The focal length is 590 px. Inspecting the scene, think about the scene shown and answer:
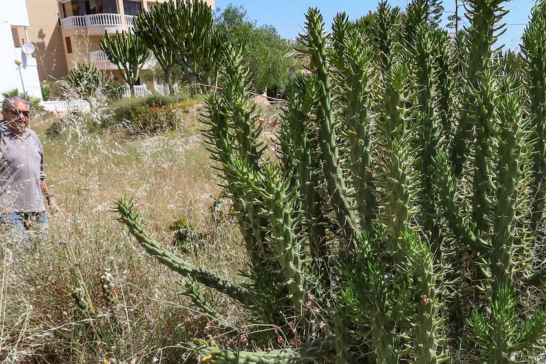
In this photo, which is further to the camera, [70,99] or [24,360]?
[70,99]

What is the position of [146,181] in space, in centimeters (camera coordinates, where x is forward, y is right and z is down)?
(585, -110, 3)

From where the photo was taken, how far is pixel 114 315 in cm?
283

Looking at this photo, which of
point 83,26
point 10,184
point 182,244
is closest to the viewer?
point 182,244

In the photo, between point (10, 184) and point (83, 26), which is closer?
point (10, 184)

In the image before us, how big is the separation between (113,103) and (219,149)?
10.0 metres

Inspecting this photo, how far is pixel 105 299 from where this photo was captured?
2961 millimetres

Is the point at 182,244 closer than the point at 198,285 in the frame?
No

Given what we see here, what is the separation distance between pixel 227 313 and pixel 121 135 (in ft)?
23.9

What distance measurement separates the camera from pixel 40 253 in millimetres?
3339

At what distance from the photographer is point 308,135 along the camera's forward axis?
6.49ft

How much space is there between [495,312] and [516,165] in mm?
477

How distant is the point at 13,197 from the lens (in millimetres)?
4408

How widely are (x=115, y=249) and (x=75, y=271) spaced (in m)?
0.23

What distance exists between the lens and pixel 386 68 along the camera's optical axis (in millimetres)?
2043

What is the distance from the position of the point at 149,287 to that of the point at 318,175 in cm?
142

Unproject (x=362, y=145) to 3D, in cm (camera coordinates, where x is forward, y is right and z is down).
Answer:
(176, 27, -11)

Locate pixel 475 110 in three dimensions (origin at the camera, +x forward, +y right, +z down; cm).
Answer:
(173, 62, -22)

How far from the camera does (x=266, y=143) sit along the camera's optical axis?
1980 mm

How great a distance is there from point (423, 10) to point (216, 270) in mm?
1619

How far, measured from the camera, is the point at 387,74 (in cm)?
167

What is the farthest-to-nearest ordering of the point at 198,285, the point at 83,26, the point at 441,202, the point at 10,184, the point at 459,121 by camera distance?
1. the point at 83,26
2. the point at 10,184
3. the point at 198,285
4. the point at 459,121
5. the point at 441,202

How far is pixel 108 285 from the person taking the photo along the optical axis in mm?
2890
